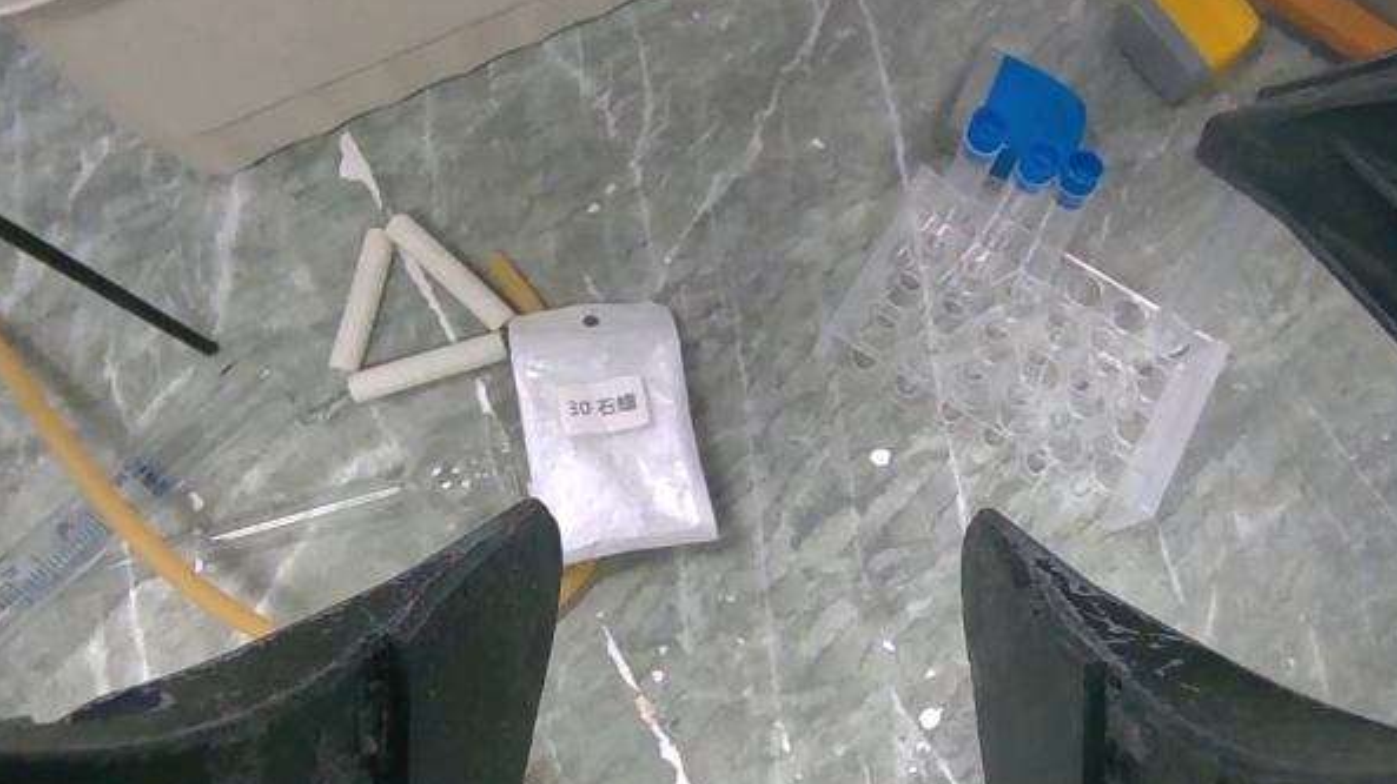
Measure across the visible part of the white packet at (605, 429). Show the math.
Actual size ≈ 5.6 cm
Edges: (525, 443), (688, 416)
Size in pixels = sqrt((688 - 525)^2 + (443 - 416)^2) = 165 px
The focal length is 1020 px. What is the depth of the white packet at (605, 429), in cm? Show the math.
Depth = focal length * actual size / size in pixels = 1020 * 5.6 / 165 = 34.6 cm
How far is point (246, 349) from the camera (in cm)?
36.1
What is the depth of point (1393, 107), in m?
0.198
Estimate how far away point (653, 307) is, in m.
0.381
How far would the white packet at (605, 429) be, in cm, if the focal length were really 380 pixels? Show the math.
Depth = focal length * actual size / size in pixels = 380 * 5.6 / 165 = 12.9 cm
